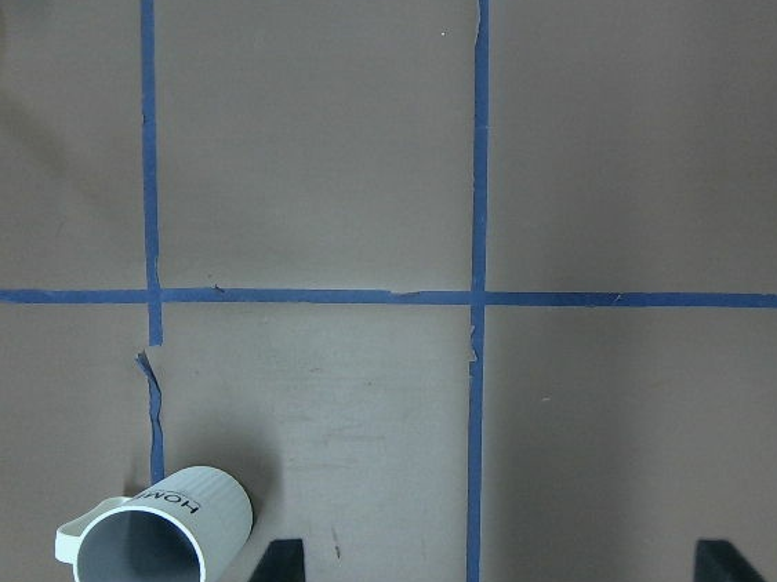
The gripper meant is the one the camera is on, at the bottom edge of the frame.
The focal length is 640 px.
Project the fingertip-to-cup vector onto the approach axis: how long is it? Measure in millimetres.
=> 270 millimeters
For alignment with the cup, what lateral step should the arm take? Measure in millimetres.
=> left: 224 millimeters
